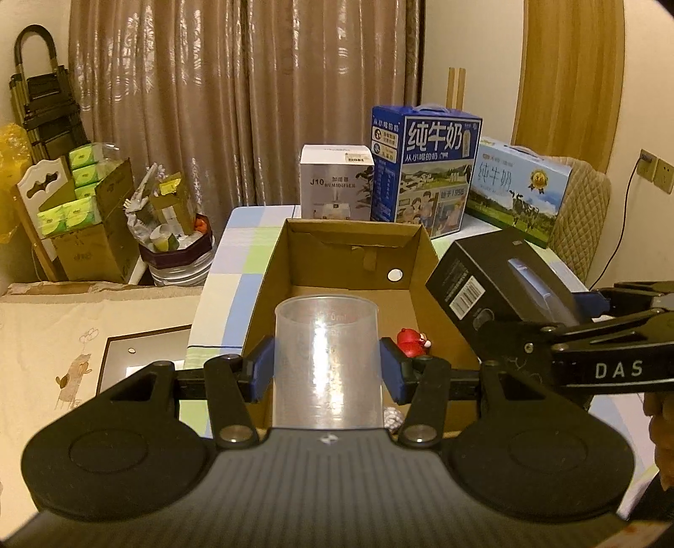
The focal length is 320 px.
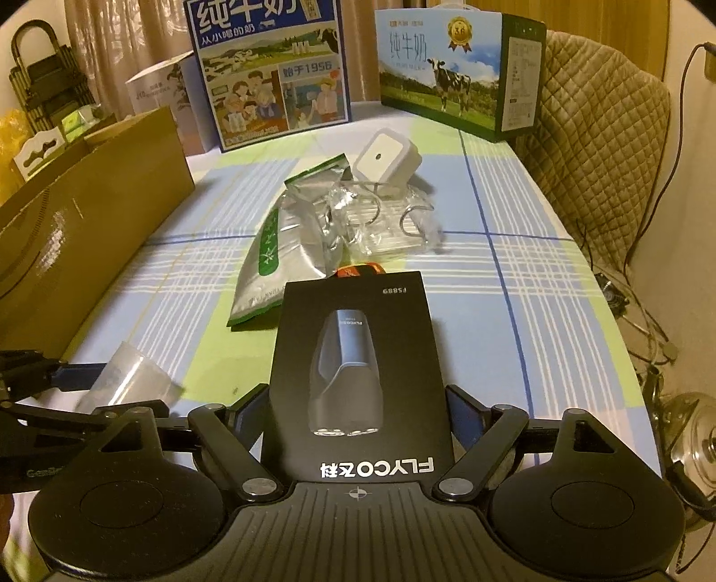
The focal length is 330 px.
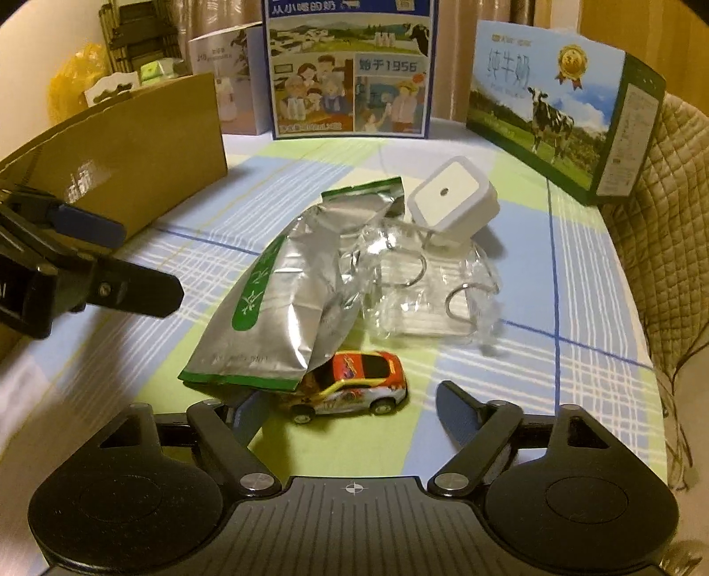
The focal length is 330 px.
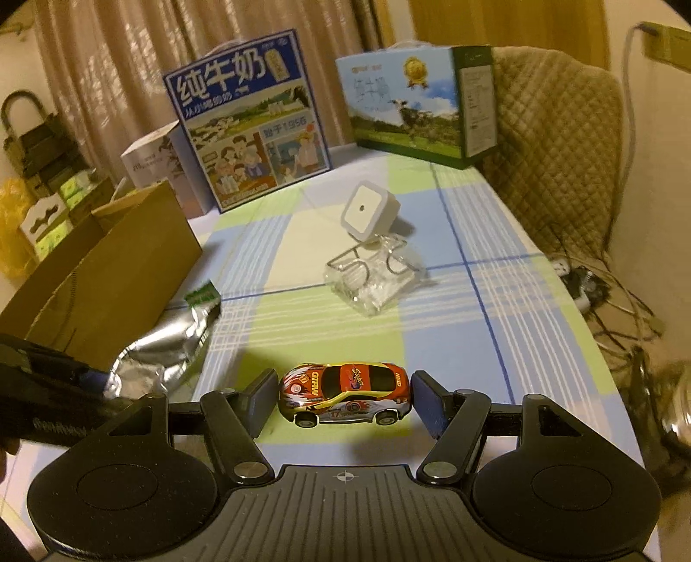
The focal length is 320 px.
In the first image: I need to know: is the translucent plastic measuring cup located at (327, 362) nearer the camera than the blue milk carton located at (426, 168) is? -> yes
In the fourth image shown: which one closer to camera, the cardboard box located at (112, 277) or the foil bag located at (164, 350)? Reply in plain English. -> Comparing the cardboard box located at (112, 277) with the foil bag located at (164, 350), the nearer to the camera is the foil bag.
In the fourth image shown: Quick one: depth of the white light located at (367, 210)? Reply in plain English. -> The white light located at (367, 210) is at a depth of 35.4 centimetres.
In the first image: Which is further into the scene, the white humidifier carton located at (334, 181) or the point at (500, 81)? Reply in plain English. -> Of the two, the white humidifier carton located at (334, 181) and the point at (500, 81), the farther is the point at (500, 81).
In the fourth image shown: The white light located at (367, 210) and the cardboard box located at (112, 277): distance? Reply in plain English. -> The cardboard box located at (112, 277) lies at a distance from the white light located at (367, 210) of about 29.9 centimetres.
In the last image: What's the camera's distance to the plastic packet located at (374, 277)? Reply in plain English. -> The distance between the camera and the plastic packet located at (374, 277) comes out to 30.8 centimetres.
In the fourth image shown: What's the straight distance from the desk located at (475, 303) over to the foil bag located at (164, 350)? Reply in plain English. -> The distance from the desk located at (475, 303) to the foil bag located at (164, 350) is 25.3 centimetres.
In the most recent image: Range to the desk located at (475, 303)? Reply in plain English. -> The depth of the desk located at (475, 303) is 27.5 centimetres.
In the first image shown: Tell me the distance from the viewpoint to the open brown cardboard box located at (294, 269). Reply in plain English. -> The open brown cardboard box located at (294, 269) appears at a camera distance of 51.5 centimetres.
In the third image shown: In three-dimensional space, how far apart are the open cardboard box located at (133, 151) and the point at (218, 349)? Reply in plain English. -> distance from the open cardboard box located at (133, 151) to the point at (218, 349) is roughly 22.1 centimetres
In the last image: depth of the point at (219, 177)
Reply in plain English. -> The depth of the point at (219, 177) is 49.8 centimetres.
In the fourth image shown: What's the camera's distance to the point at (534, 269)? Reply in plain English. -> The range from the camera to the point at (534, 269) is 28.6 centimetres.
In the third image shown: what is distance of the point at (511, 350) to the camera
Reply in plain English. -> The point at (511, 350) sits 18.1 centimetres from the camera.
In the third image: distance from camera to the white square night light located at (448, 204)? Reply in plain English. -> The distance between the camera and the white square night light located at (448, 204) comes out to 22.5 centimetres.
